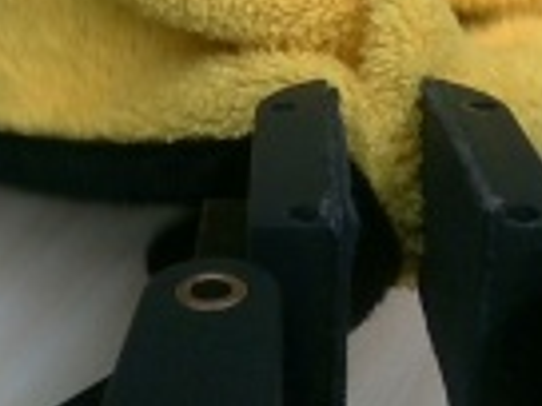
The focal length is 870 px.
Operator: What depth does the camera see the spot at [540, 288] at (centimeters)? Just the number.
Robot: 7.7
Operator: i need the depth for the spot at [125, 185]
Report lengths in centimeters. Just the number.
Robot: 13.8
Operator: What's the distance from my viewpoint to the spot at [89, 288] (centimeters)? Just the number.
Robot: 17.0
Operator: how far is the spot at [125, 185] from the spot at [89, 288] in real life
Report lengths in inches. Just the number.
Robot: 1.5
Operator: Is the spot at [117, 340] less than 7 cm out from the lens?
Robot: No
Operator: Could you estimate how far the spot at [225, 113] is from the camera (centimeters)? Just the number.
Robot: 12.5
